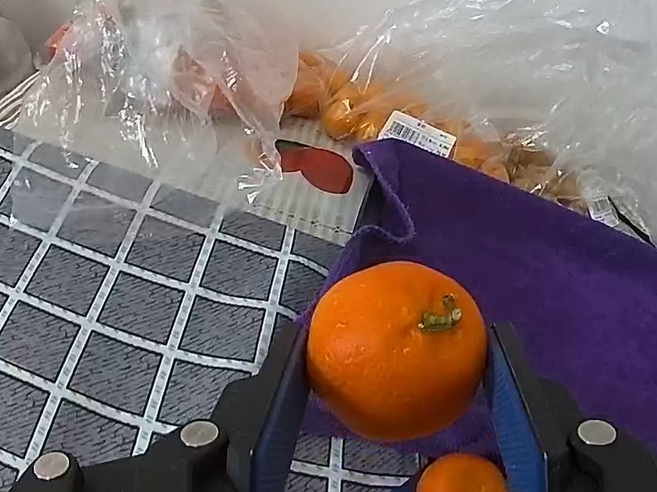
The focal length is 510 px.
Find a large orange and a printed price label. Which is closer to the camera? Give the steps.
Large orange: at (397, 335), depth ≈ 10.2 cm
Printed price label: at (402, 119), depth ≈ 40.8 cm
Depths: 10.2 < 40.8
Closer: large orange
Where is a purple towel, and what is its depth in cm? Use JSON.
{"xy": [650, 343], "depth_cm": 33.7}
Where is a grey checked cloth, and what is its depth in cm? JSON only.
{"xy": [20, 298], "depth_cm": 19.1}
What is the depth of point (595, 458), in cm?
6.9
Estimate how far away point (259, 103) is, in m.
0.313
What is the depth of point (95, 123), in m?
0.269
